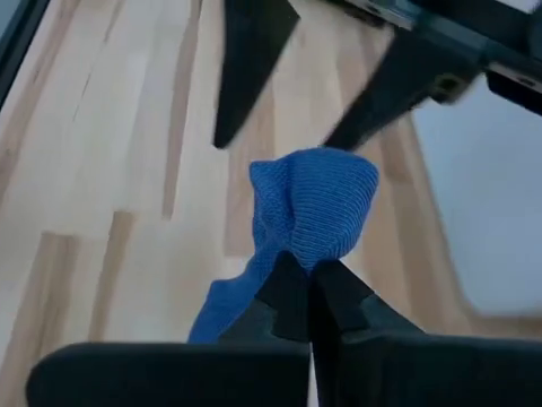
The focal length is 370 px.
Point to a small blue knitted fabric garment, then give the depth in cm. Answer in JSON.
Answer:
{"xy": [309, 209], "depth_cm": 10.2}

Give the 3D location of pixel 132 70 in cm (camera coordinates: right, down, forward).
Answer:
(-13.2, -12.6, 34.3)

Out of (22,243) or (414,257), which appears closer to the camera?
(22,243)

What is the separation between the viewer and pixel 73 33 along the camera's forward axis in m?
0.336

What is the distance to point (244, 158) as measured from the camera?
345 millimetres

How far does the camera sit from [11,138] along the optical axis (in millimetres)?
269

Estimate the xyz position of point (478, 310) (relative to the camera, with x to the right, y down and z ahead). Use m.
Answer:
(0.196, 0.101, 0.351)

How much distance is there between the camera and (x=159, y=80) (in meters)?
0.349

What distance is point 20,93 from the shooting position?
0.947 feet

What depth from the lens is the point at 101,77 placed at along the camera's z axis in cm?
32.6

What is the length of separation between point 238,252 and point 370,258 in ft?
0.427

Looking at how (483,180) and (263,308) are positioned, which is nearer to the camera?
(263,308)

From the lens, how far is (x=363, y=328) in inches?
2.49

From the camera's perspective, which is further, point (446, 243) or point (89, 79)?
point (446, 243)

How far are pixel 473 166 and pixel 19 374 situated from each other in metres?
0.409

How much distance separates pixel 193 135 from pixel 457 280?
0.979ft

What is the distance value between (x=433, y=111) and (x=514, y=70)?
33.9 cm

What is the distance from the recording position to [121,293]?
25.0 centimetres
